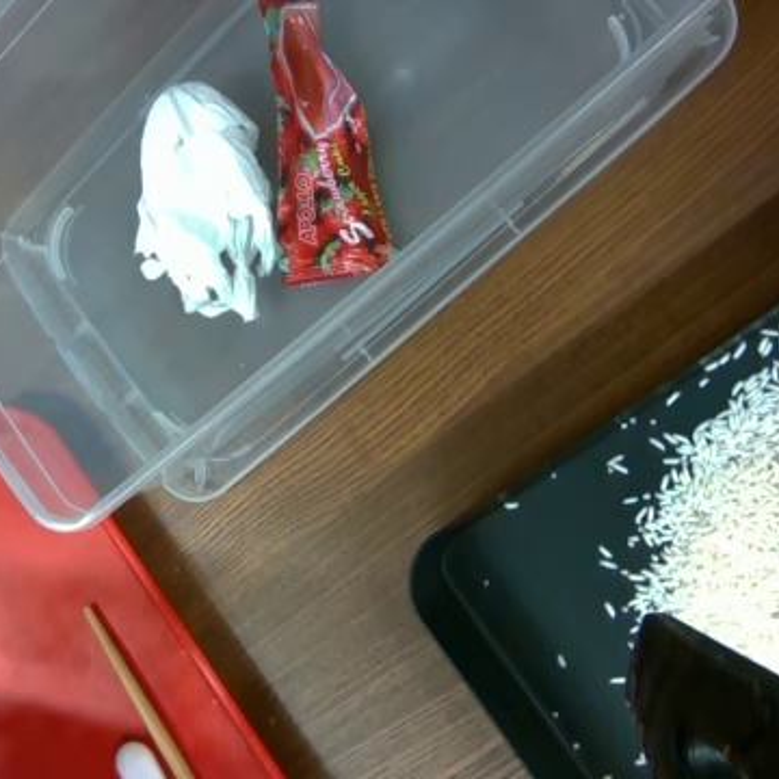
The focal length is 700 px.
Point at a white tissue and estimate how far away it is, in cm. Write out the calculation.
Pixel: (204, 191)
Opposite edges: (207, 87), (207, 317)
Size in pixels = 317 - 87 = 230 px
Real size ≈ 10.4 cm
Depth = focal length · real size / size in pixels = 700 · 10.4 / 230 = 31.7 cm
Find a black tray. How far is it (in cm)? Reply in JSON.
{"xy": [511, 587], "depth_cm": 30.5}
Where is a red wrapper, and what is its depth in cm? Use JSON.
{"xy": [334, 230], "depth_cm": 31.1}
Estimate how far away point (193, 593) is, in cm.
35.3
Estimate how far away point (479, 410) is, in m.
0.312
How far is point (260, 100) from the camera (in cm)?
33.9
